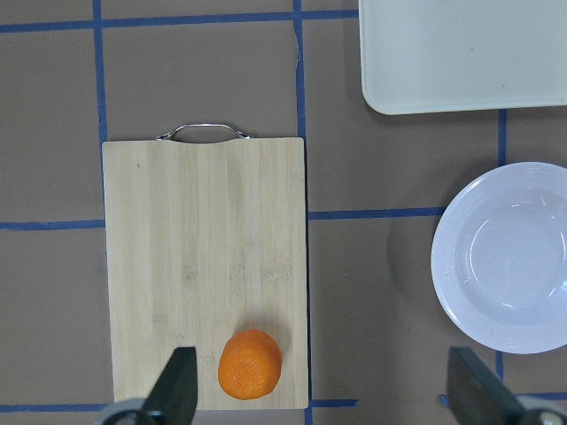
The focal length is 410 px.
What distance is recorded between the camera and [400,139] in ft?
1.640

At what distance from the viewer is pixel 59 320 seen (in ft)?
1.722

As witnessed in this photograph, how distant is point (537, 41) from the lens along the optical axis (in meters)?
0.487

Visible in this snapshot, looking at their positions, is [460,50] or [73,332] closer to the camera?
[460,50]

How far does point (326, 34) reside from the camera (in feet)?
1.614

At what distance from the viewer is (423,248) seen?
1.672 ft

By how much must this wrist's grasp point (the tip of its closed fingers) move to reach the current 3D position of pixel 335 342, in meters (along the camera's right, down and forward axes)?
(0.049, 0.107, 0.360)

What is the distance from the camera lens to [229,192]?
19.77 inches

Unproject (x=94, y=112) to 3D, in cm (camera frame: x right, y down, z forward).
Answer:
(-23.8, -12.2, 50.4)

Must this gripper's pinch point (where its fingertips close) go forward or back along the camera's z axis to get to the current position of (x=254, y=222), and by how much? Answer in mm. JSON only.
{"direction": "forward", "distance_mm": 344}

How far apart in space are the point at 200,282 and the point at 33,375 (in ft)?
0.845

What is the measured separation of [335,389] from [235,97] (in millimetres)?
388

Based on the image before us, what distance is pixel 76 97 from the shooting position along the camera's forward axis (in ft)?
1.651

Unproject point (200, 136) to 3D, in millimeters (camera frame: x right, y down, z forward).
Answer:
(-106, -92, 503)

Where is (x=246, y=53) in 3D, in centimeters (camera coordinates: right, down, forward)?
(-4.9, -19.2, 49.6)

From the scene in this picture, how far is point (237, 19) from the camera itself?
1.619 ft

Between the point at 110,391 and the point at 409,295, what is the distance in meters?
0.405

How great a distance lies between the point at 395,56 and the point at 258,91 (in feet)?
0.557

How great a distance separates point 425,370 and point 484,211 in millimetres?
214

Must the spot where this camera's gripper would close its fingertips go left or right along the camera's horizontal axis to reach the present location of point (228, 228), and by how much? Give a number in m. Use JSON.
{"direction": "left", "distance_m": 0.085}

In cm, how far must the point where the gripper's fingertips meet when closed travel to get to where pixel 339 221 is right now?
35.5

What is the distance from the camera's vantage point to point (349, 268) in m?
0.513

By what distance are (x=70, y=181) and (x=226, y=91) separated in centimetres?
22.5

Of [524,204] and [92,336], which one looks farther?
[92,336]
